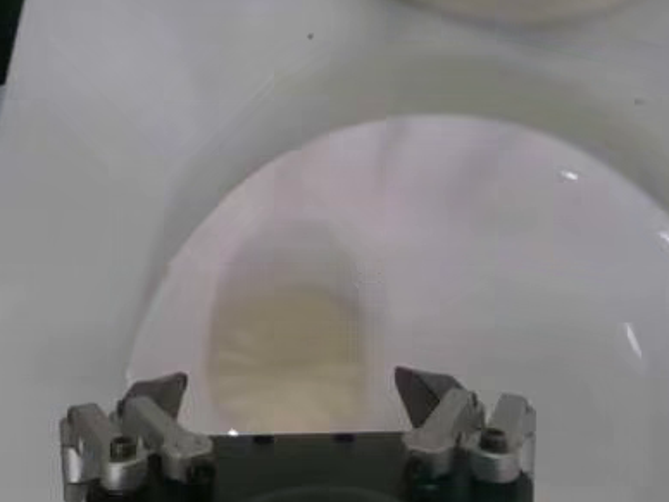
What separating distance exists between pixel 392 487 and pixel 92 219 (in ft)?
0.73

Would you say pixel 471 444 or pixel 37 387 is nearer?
pixel 471 444

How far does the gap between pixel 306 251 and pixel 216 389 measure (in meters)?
0.08

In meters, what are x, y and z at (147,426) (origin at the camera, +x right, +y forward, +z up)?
(-0.053, 0.156, -0.049)

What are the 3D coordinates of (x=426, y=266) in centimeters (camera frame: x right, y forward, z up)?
(4.8, 30.7, -0.8)

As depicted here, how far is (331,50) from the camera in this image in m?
0.32

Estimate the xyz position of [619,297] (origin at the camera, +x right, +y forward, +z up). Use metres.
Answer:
(0.150, 0.316, -0.025)

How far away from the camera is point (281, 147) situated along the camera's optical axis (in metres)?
0.31

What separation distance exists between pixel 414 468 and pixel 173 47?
25.5 cm

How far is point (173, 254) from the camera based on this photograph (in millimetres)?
298

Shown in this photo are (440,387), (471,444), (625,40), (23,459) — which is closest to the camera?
(471,444)

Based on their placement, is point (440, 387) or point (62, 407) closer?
point (440, 387)

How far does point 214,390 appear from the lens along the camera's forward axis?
0.29 metres

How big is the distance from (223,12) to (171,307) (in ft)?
0.54

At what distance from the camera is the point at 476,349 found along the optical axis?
30.9 centimetres

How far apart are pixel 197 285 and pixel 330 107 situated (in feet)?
0.39

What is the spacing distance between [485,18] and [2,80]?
0.77 metres

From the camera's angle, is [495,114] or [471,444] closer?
[471,444]

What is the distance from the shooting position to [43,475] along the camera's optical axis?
281 mm

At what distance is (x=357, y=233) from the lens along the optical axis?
302mm

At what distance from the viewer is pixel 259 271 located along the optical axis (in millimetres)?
292

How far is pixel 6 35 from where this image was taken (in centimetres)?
80.5

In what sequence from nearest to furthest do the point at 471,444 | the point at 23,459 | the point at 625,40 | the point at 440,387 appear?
the point at 471,444
the point at 440,387
the point at 23,459
the point at 625,40
